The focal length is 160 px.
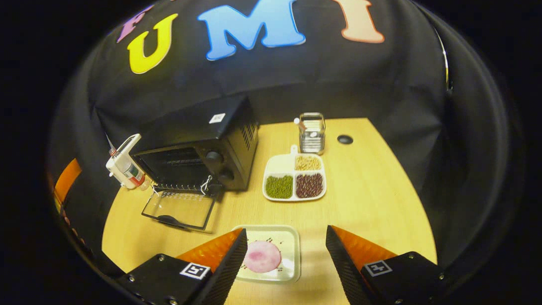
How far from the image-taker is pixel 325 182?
1.303ft

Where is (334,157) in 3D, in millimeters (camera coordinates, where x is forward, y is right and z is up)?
(487, 205, -16)

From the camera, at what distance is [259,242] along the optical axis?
0.964 feet

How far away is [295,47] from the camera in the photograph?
438 mm

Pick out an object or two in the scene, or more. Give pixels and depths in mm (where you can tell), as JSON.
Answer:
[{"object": "small pale square plate", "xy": [290, 259], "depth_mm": 255}, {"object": "small wire holder", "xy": [311, 131]}, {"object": "black electric oven", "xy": [198, 140], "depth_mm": 301}]

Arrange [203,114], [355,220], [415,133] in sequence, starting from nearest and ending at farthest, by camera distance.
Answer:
[355,220] < [203,114] < [415,133]

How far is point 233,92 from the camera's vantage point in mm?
570

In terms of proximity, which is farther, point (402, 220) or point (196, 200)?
point (196, 200)

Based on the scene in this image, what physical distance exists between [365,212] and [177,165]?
50.0 cm

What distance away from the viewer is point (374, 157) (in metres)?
0.449

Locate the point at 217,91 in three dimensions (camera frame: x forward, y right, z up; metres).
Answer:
(0.565, -0.215, 0.276)

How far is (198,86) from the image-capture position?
546 mm

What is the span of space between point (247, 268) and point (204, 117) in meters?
0.428

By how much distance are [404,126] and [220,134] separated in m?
0.789

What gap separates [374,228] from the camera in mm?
271

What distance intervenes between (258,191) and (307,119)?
1.244 ft

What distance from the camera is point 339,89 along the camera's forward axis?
0.532 metres
